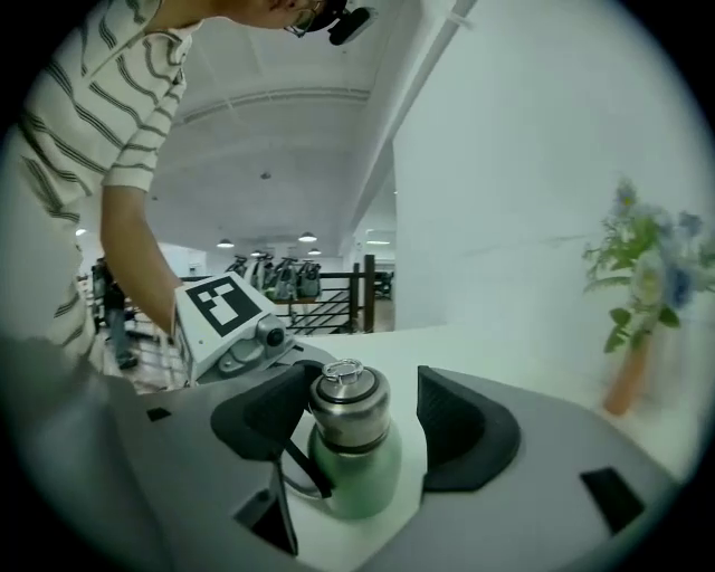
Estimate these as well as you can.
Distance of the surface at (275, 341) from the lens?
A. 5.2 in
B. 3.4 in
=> A
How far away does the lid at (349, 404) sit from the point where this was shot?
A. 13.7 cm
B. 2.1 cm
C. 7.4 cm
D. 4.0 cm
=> C
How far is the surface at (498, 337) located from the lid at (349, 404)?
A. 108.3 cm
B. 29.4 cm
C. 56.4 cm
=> C
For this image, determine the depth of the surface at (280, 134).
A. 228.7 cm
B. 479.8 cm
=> A
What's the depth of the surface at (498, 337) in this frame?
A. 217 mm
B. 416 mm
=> B
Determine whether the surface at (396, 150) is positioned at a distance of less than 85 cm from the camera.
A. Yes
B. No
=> B
